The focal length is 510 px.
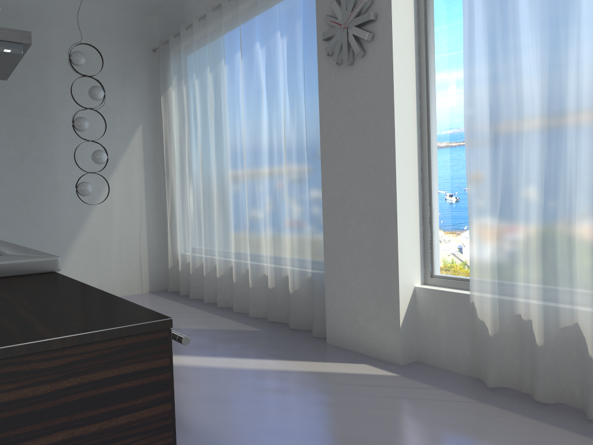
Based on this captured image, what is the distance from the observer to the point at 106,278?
20.4ft

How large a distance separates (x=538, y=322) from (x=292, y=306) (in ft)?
7.04

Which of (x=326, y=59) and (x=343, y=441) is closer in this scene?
(x=343, y=441)

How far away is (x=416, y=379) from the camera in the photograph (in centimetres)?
308

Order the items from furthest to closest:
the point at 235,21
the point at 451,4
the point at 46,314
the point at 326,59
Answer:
1. the point at 235,21
2. the point at 326,59
3. the point at 451,4
4. the point at 46,314

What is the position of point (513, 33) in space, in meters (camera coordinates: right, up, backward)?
(1.14, 0.99, -2.71)

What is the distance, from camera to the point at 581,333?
2502mm

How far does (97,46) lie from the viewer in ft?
20.1

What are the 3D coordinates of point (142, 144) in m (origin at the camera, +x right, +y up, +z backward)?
(-1.94, 0.98, -6.46)

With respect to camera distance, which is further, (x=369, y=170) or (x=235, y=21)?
(x=235, y=21)

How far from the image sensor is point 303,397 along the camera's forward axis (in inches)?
112

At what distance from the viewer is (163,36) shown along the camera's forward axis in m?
6.46

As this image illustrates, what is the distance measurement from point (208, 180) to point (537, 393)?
386 cm

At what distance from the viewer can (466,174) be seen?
2992 millimetres

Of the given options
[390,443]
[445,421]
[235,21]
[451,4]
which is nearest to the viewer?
[390,443]

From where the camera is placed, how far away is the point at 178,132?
6.04 metres

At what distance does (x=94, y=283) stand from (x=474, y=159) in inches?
190

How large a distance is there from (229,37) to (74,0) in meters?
2.28

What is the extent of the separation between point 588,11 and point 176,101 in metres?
4.58

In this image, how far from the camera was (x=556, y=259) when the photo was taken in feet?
8.44

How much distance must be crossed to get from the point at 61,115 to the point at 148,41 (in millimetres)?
1473

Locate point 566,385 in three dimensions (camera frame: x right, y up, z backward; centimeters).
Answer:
(136, -82, -258)

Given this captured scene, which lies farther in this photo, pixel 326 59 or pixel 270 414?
pixel 326 59
